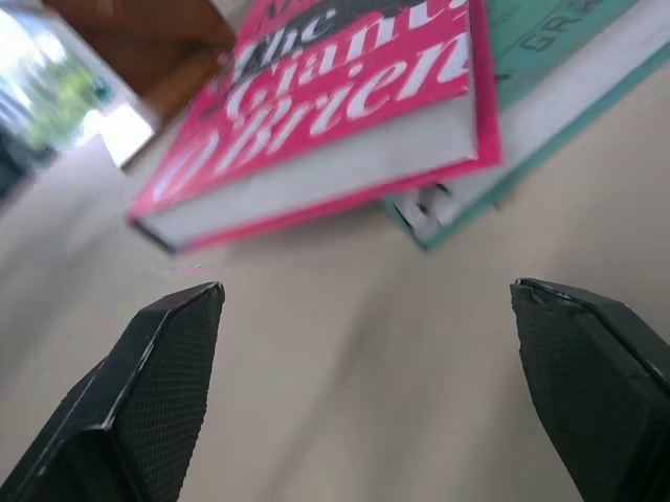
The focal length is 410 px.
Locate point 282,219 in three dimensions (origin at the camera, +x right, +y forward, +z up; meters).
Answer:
(-0.020, 0.175, 0.014)

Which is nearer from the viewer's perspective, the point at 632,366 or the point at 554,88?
the point at 632,366

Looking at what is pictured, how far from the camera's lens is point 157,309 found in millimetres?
76

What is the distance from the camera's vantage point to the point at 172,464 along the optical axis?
0.223 ft

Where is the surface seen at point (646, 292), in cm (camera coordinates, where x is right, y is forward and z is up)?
(8.1, 10.3, -1.1)

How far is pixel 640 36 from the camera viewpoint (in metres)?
0.143

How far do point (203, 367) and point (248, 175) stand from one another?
0.307ft

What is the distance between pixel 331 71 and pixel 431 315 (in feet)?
0.351

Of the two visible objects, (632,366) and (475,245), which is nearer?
(632,366)

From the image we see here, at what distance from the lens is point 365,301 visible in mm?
158

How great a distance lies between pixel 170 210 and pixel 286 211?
0.203 feet

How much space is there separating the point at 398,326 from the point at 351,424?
36mm

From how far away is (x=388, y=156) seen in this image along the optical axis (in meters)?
0.138

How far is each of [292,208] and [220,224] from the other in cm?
4.3

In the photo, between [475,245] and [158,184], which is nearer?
[475,245]

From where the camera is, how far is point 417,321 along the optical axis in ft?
0.459

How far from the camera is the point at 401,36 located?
15.3 centimetres

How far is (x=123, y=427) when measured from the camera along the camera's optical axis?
5.6 centimetres

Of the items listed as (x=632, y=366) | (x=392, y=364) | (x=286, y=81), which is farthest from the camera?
(x=286, y=81)

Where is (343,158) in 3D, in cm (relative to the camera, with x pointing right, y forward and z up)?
(0.5, 14.3, 3.2)

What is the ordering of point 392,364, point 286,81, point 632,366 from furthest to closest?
point 286,81 → point 392,364 → point 632,366

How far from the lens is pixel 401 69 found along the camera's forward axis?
0.452 feet

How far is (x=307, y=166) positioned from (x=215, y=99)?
12.7 centimetres
